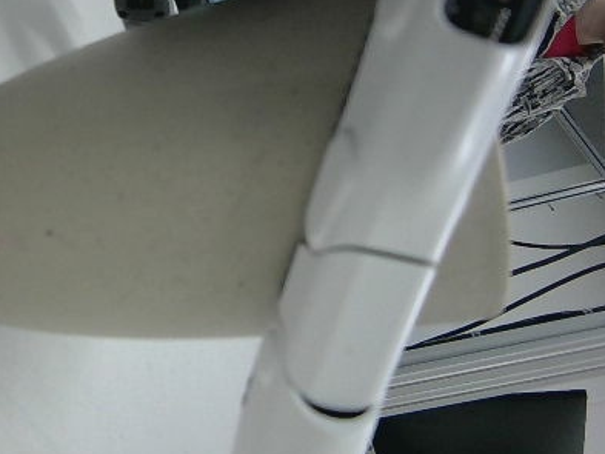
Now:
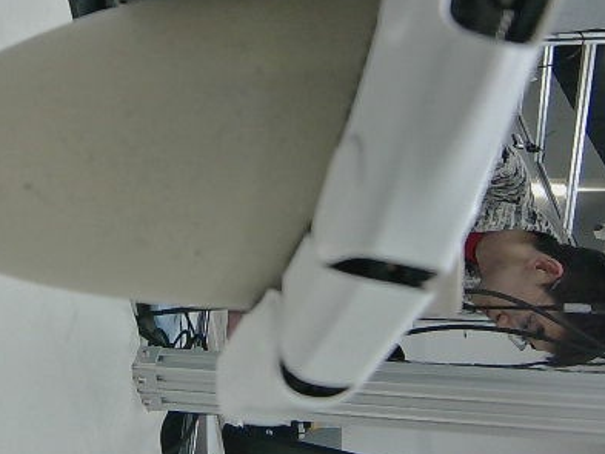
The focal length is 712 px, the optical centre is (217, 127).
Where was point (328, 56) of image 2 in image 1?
moved
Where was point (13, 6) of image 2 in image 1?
hidden
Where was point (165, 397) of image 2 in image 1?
hidden
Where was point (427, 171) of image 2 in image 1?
moved
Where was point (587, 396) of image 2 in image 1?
out of view
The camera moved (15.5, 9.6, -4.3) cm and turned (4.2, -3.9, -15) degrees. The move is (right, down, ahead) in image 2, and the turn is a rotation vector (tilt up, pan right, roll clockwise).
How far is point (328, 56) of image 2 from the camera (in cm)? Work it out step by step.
In image 1: it moved, so can't triangulate
Depth by eye ≈ 11.1 cm
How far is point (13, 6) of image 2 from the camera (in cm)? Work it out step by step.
In image 1: hidden, so can't triangulate
Depth by eye ≈ 51.0 cm
